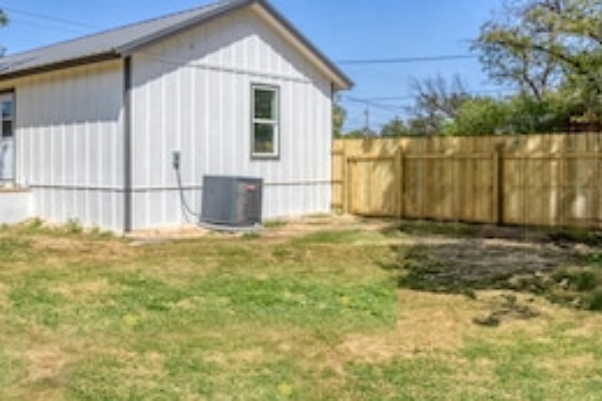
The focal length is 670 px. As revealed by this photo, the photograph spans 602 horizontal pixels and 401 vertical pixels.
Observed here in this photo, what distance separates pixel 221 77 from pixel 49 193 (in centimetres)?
424

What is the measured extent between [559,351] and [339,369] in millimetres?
1820

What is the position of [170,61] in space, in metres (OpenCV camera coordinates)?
(-2.49, -2.63, 12.34)

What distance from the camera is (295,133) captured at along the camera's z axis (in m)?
15.4

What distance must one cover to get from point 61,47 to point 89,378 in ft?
44.5

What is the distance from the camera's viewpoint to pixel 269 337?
558 centimetres

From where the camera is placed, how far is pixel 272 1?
45.6ft

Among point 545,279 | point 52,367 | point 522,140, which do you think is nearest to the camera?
point 52,367

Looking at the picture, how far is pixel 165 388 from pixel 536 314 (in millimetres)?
3986

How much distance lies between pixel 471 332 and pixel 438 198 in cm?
923

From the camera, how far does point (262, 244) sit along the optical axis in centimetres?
1066

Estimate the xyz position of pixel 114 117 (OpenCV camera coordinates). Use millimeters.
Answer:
(-3391, -1510, 11702)

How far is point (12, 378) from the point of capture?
4159 millimetres

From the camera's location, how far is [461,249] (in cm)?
1080

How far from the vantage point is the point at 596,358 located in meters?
5.57

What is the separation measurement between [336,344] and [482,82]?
21590mm

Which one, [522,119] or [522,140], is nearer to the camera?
[522,140]

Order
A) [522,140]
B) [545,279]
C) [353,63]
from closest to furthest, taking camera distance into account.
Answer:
[545,279] → [522,140] → [353,63]

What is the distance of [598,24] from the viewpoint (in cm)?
1837

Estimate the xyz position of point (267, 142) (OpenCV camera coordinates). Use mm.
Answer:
(-814, -1265, 14698)

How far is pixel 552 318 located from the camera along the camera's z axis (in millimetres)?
6783

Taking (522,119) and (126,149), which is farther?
(522,119)

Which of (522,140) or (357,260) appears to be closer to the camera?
(357,260)
